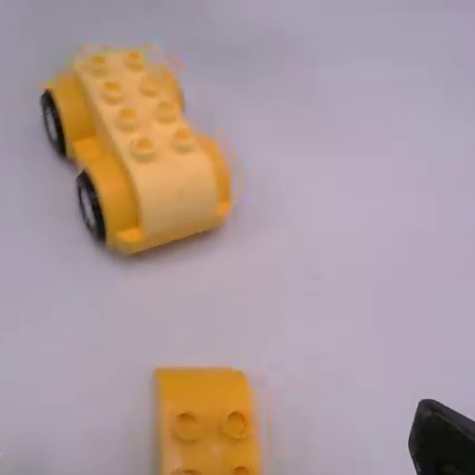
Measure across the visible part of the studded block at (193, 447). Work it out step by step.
True size ≈ 3.1 cm
Opposite edges: (159, 448), (258, 447)
Size in the image = √((258 - 159)² + (448 - 447)²) = 99 px
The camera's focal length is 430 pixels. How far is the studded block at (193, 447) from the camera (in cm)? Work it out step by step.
Depth = focal length · true size / size in the image = 430 · 3.1 / 99 = 13.5 cm
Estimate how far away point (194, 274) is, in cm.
18.6
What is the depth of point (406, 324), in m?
0.194
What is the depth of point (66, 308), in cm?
16.9
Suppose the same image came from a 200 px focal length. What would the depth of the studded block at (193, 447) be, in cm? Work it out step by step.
Depth = focal length · true size / size in the image = 200 · 3.1 / 99 = 6.3 cm
